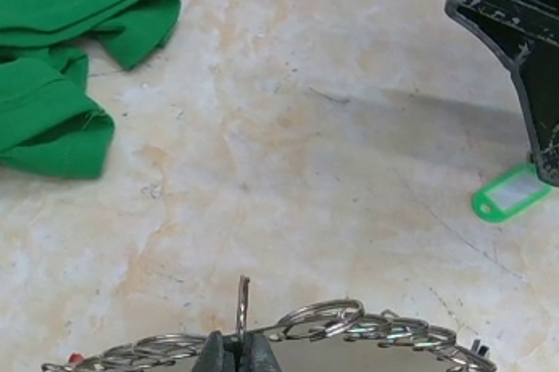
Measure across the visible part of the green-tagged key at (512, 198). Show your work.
Actual span ≈ 2.1 cm
Edges: (500, 178), (520, 211)
Apparent span = √((520 − 500)² + (211 − 178)²) = 39 px
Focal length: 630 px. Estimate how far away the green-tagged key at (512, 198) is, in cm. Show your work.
Distance = focal length × actual span ÷ apparent span = 630 × 2.1 ÷ 39 = 33.9 cm
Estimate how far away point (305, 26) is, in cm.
41.5
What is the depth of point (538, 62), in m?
0.275
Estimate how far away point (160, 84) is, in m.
0.396
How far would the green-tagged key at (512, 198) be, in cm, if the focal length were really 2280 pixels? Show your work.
Distance = focal length × actual span ÷ apparent span = 2280 × 2.1 ÷ 39 = 122.8 cm
